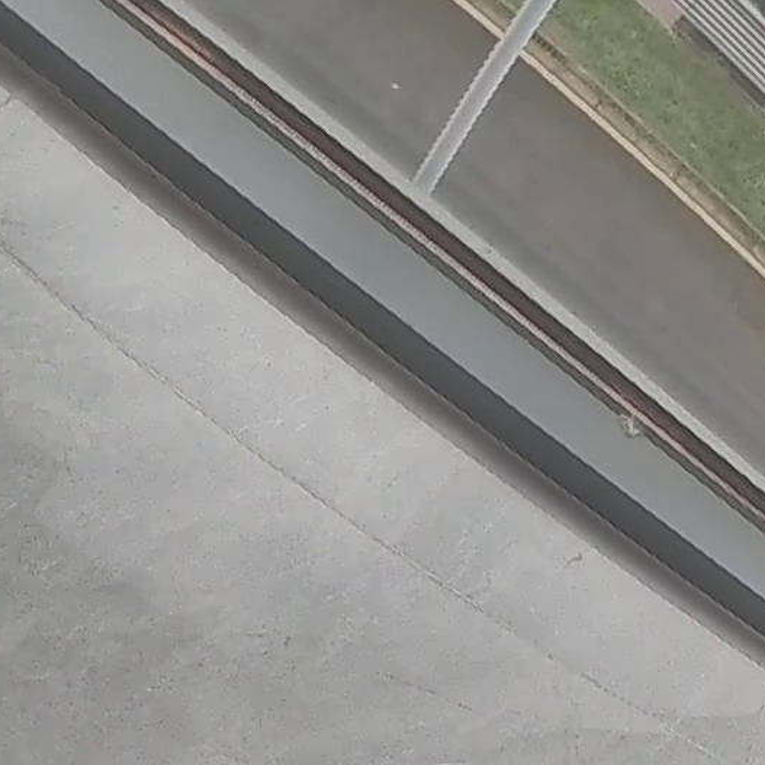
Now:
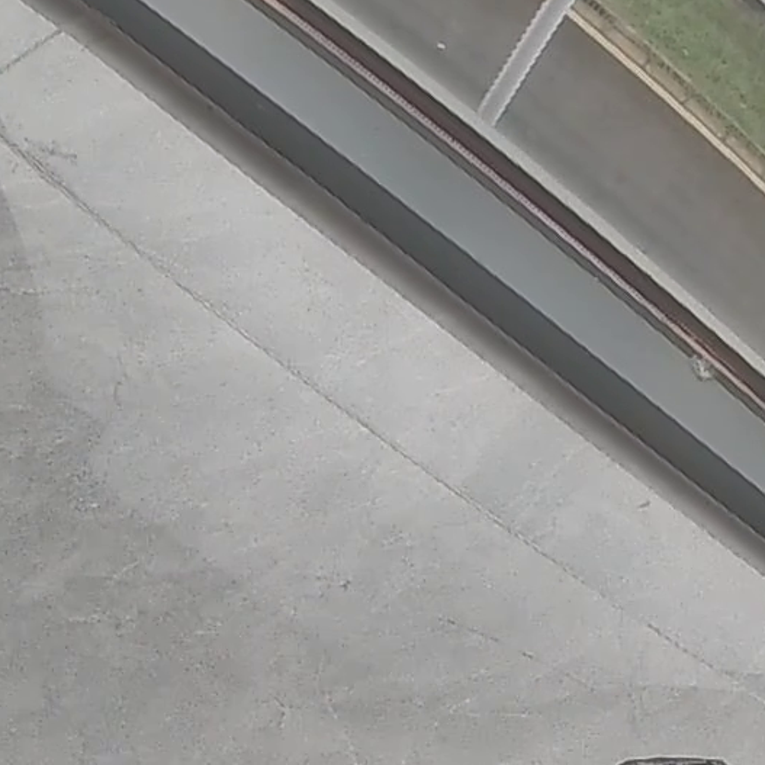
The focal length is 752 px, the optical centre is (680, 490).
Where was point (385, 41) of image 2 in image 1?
[324, 112]
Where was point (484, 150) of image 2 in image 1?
[417, 217]
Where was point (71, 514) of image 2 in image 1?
[24, 576]
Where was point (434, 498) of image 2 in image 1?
[372, 557]
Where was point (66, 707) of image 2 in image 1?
[22, 762]
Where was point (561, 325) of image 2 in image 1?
[493, 388]
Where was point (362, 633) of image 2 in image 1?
[304, 689]
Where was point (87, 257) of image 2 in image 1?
[38, 325]
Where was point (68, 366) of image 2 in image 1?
[20, 432]
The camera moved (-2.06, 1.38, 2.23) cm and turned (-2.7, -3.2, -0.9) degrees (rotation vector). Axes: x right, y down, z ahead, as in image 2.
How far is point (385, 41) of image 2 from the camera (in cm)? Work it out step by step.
Same point in image 1: (324, 112)
Lens distortion: too large to triangulate
Estimated depth ≈ 45.7 cm
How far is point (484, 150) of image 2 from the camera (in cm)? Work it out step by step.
Same point in image 1: (417, 217)
Lens distortion: too large to triangulate
Estimated depth ≈ 49.5 cm
